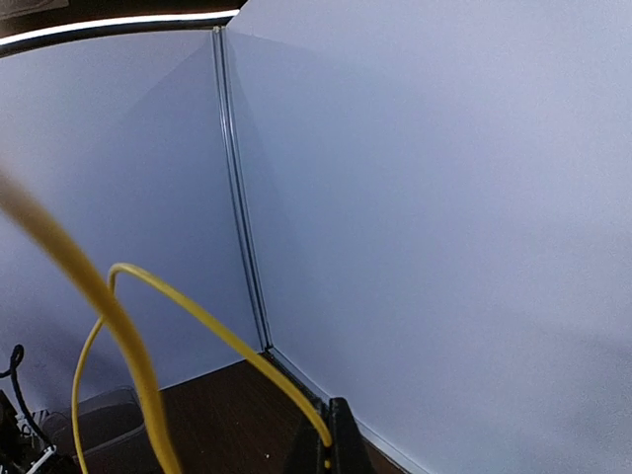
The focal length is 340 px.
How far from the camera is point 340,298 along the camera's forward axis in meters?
0.609

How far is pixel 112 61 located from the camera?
2.106 feet

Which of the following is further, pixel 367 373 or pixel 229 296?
pixel 229 296

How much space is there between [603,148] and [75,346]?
106.7 cm

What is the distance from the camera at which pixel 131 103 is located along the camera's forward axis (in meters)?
0.696

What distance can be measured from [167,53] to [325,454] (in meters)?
0.924

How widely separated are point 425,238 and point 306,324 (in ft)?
1.406

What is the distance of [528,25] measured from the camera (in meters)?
0.228

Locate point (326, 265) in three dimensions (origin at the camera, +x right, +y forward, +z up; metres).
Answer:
(0.010, 0.624, -0.057)

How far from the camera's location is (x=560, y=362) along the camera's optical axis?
0.275 m

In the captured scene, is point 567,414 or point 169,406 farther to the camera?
point 169,406

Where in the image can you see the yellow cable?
(202, 316)

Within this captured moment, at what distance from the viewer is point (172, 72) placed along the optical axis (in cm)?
73.7

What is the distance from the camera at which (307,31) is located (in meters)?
0.499

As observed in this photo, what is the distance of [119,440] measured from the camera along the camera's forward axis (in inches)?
17.39

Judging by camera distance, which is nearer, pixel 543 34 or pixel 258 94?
pixel 543 34

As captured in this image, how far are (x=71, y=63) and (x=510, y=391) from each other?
3.489 feet

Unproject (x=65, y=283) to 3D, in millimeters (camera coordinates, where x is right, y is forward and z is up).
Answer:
(-634, 660, -122)
